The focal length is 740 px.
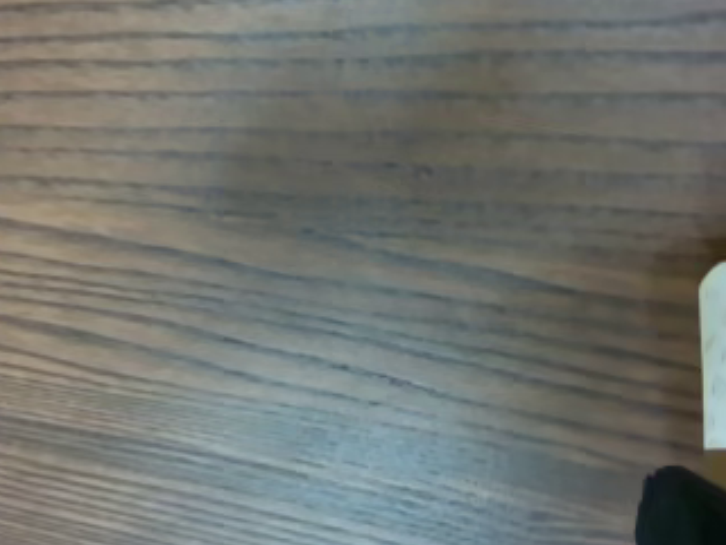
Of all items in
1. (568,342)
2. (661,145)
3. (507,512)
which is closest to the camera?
(661,145)

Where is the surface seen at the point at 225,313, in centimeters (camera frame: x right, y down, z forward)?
(-3.8, 1.1, 19.7)

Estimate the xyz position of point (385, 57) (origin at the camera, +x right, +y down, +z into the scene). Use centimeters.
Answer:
(0.5, -4.9, 16.7)

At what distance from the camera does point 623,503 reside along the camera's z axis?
0.667 feet

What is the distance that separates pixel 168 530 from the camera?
8.99 inches

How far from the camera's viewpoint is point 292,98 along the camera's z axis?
17.3 centimetres

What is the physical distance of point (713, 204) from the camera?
17.1 cm

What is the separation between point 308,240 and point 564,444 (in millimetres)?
85

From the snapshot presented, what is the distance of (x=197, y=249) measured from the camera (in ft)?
0.626

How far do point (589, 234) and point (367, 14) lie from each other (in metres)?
0.072

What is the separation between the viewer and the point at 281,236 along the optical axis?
0.612 ft

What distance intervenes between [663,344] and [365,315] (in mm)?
72

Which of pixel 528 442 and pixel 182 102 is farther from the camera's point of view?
pixel 528 442

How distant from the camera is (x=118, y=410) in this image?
0.701ft

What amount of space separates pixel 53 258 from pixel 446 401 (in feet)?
0.375

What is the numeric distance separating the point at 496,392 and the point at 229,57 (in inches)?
4.26

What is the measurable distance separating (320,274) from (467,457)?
0.064 m

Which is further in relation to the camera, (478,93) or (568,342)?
(568,342)

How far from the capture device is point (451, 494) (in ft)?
0.686

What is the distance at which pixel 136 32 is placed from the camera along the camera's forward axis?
0.171 m

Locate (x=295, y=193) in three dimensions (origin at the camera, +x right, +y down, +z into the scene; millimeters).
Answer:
(-17, -20, 182)

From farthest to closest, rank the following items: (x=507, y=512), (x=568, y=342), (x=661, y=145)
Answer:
(x=507, y=512) → (x=568, y=342) → (x=661, y=145)

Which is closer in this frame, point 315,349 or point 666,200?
point 666,200
